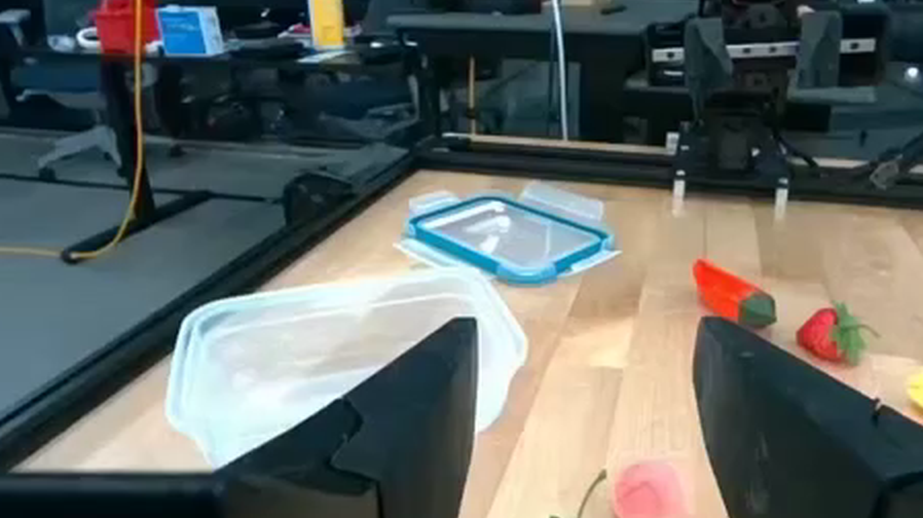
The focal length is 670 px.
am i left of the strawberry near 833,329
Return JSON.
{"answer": true}
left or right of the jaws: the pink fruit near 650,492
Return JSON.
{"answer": "right"}
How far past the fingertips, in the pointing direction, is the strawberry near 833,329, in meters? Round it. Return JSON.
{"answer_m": 0.28}
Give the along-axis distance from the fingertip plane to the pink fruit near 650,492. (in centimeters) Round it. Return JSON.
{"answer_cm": 14}
